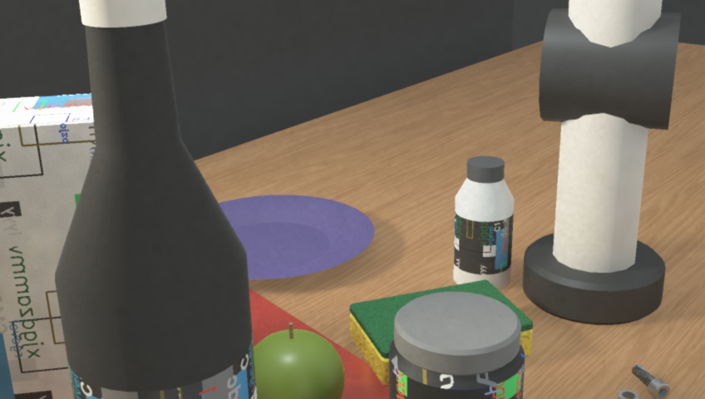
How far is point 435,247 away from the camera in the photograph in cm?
81.9

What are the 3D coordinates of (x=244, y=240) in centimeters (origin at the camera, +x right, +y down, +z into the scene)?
(-10.1, 3.8, 82.9)

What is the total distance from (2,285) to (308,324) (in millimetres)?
271

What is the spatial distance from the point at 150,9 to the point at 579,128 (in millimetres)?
415

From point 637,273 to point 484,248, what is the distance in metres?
0.119

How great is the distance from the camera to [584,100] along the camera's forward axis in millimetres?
635

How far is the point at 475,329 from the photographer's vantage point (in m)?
0.463

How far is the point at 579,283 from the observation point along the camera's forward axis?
0.672 meters

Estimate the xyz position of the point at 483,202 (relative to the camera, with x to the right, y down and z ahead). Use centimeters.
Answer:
(10.4, 0.2, 71.1)

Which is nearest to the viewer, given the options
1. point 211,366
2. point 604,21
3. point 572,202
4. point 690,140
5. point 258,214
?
point 211,366

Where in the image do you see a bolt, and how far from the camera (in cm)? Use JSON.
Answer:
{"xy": [652, 382], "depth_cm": 58.7}

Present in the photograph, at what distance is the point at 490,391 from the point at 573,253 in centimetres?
26.4

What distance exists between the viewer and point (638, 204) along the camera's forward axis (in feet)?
2.225

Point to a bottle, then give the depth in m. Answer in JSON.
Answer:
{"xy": [484, 224], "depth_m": 0.715}

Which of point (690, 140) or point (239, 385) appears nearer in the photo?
point (239, 385)

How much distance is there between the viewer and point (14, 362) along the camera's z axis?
1.600ft

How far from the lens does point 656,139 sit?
1102 millimetres

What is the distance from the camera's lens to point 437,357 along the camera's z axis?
1.467 feet

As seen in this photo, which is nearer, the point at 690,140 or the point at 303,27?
the point at 690,140
